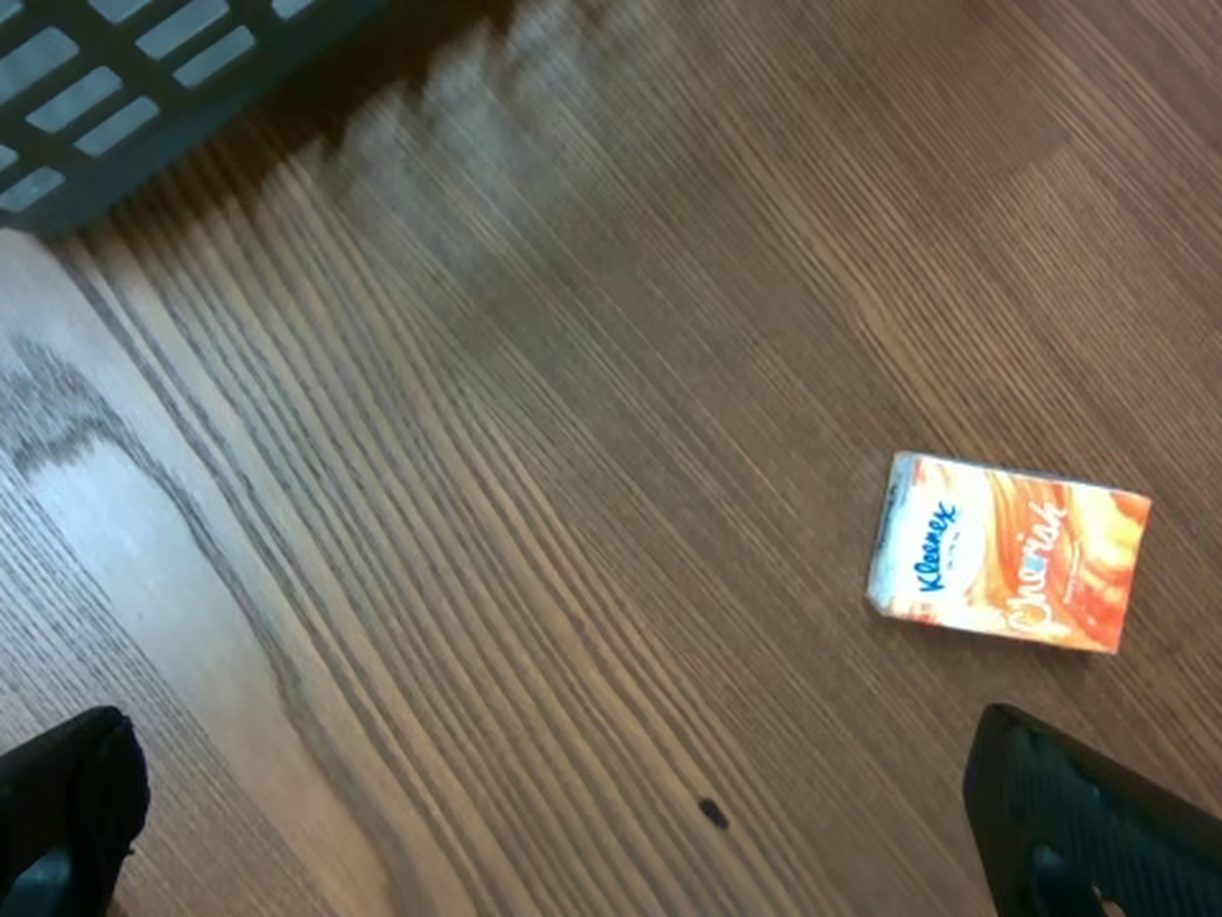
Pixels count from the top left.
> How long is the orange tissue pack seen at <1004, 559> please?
73 mm
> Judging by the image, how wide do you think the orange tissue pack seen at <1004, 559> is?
49 mm
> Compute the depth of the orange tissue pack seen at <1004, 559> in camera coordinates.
253 mm
